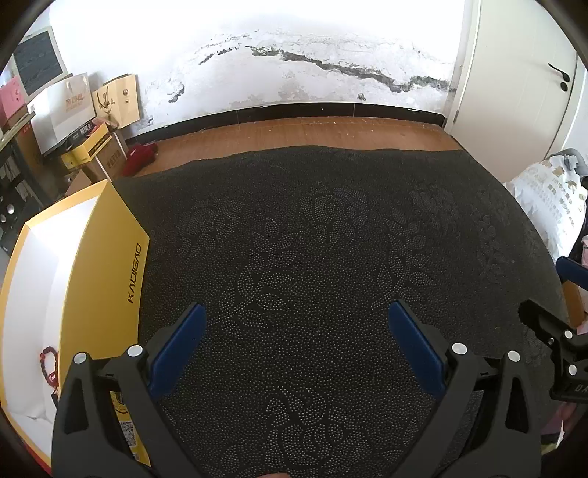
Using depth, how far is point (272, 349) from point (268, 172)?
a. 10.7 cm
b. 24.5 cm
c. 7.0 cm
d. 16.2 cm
b.
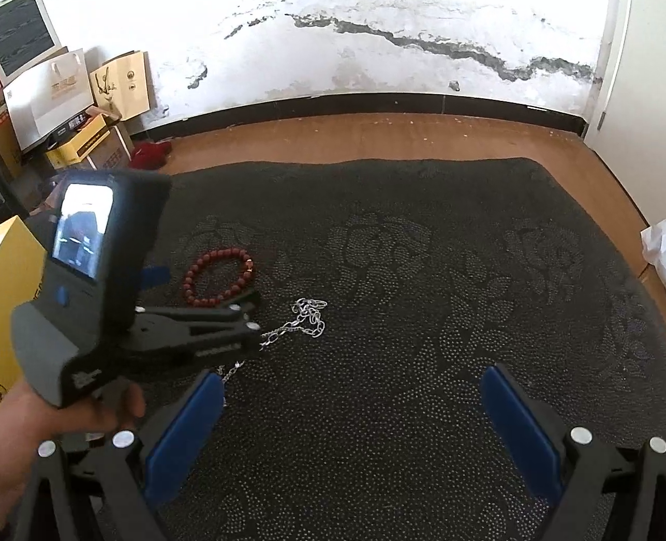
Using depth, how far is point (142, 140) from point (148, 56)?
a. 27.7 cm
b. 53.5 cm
b.
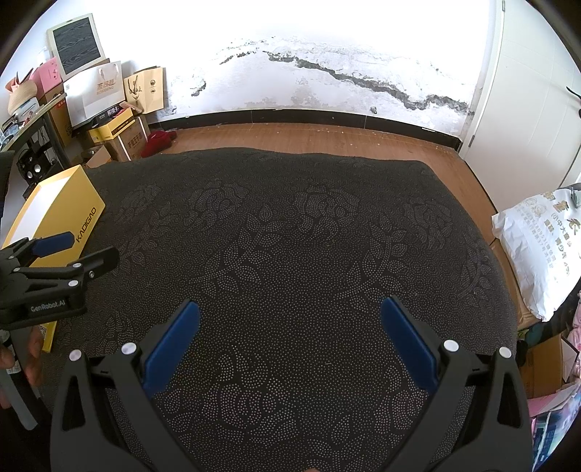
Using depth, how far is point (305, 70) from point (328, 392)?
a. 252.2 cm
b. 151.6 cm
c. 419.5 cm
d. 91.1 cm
b.
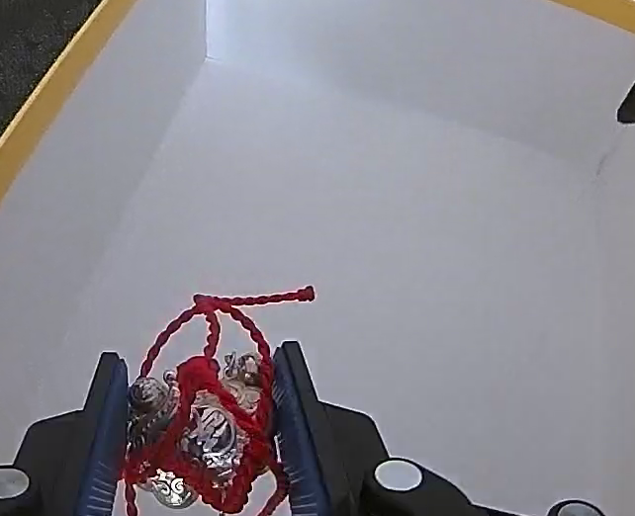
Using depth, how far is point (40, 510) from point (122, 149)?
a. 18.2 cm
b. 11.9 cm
a.
